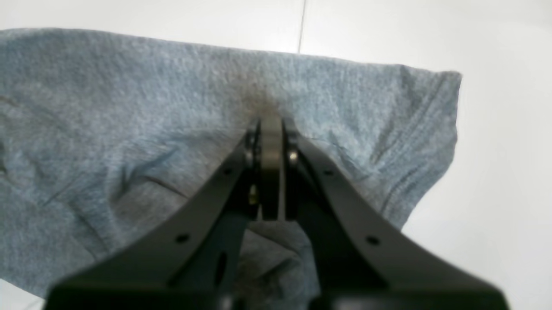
Give me the range from the camera to the puckered t-shirt at (x=129, y=107). (in meters) No need to be exact. Digits only.
Answer: 0.17
So is pixel (x=220, y=36) further from the camera than 0.36 meters, would you say?
Answer: no
From this vantage point, how far off is pixel (x=457, y=30)? (in meters) No need to be exact. Digits only.
Answer: 0.18
